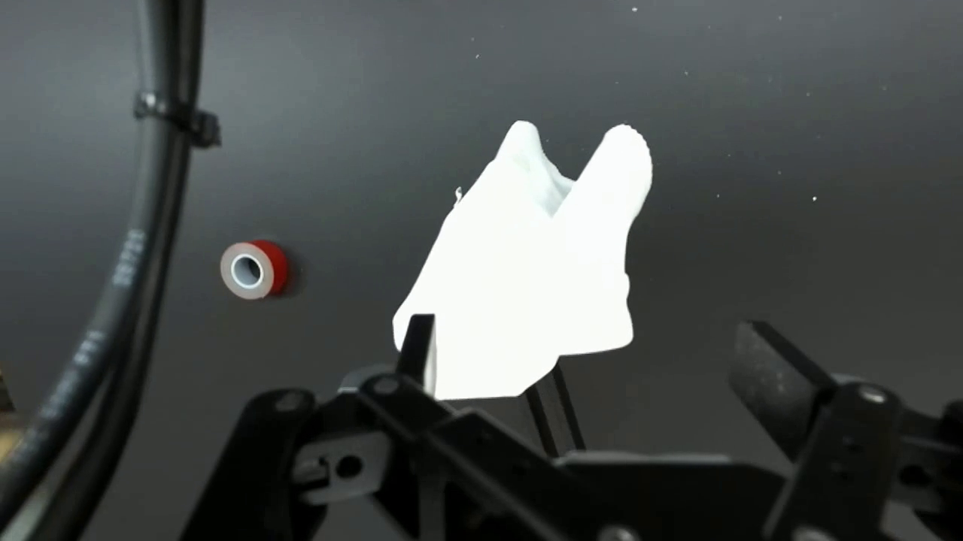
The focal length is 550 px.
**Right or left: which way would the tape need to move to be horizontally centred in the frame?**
right

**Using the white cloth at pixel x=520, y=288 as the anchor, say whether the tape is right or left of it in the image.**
left

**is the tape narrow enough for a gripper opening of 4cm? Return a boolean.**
false

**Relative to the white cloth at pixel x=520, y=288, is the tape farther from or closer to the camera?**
farther

